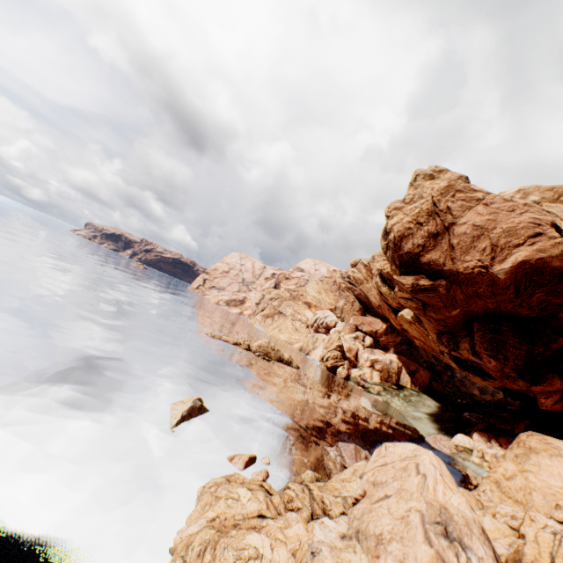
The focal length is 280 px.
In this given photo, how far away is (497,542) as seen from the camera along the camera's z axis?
23.3ft

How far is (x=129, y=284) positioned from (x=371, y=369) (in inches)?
2272

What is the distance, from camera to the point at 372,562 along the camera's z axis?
6652mm

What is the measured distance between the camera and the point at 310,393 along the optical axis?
36.0 metres

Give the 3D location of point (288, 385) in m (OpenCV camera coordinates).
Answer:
(0.94, 13.05, 35.25)

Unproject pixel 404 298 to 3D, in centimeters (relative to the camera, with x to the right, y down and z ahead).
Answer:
(1864, 261, 4275)

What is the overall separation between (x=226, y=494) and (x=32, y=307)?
2487 centimetres

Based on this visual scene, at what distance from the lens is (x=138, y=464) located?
1169 cm

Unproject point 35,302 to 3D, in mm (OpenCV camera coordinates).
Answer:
(-22491, 1891, 25750)

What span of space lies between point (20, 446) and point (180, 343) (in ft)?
75.1

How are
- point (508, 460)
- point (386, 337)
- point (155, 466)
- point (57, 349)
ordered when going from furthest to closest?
1. point (386, 337)
2. point (57, 349)
3. point (155, 466)
4. point (508, 460)

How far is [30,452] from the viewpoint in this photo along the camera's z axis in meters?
10.1

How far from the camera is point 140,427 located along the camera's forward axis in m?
14.3

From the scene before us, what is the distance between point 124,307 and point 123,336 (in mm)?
13835

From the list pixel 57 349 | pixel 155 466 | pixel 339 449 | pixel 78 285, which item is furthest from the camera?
pixel 78 285

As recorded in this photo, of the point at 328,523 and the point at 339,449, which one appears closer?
the point at 328,523

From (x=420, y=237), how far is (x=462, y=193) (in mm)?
6949

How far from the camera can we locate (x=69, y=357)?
18.2m

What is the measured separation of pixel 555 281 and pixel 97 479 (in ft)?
134

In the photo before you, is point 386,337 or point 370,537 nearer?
point 370,537

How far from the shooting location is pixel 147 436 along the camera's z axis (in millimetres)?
13742

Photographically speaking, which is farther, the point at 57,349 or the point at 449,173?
the point at 449,173

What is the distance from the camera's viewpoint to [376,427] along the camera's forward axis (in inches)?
1324
